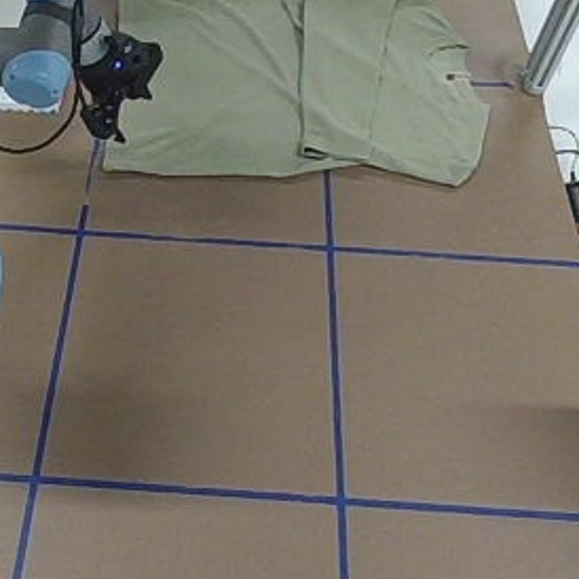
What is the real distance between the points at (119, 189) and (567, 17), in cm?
79.6
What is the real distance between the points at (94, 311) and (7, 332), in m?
0.130
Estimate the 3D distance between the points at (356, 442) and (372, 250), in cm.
32.4
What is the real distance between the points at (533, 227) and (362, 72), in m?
0.424
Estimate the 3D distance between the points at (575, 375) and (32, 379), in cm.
77.2
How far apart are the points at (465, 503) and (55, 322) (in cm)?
61.4
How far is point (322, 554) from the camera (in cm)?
96.6
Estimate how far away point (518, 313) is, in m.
1.169
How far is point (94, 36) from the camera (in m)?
1.056
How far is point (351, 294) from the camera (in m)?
1.186
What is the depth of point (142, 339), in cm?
114.2
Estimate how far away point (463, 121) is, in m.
1.393
